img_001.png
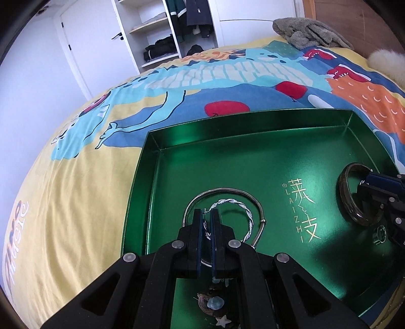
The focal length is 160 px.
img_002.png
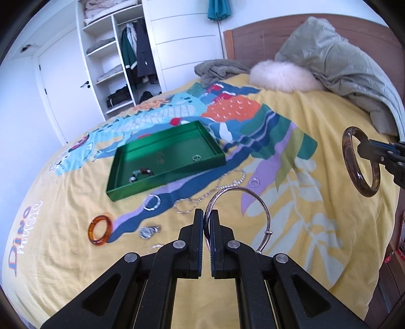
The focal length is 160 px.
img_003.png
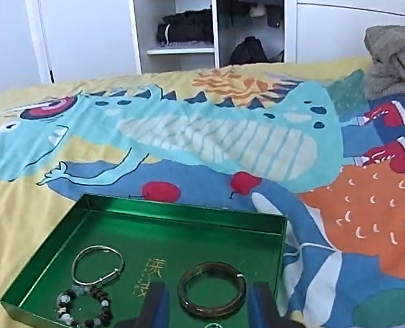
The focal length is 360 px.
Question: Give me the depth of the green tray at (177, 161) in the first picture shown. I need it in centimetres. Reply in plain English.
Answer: The distance from the camera to the green tray at (177, 161) in the first picture shown comes out to 17.6 centimeters.

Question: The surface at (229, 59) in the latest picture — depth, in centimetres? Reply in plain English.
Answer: The distance from the camera to the surface at (229, 59) in the latest picture comes out to 175.9 centimeters.

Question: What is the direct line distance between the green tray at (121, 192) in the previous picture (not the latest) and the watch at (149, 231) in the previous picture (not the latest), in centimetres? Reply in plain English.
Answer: The straight-line distance between the green tray at (121, 192) in the previous picture (not the latest) and the watch at (149, 231) in the previous picture (not the latest) is 12.7 centimeters.

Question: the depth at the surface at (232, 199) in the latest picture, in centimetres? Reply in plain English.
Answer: The surface at (232, 199) in the latest picture sits 51.4 centimeters from the camera.

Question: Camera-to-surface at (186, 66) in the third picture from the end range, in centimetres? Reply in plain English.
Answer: The depth of the surface at (186, 66) in the third picture from the end is 46.1 centimeters.

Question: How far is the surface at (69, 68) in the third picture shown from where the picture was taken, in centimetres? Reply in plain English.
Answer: Along the camera's viewing axis, the surface at (69, 68) in the third picture shown is 246.2 centimeters out.

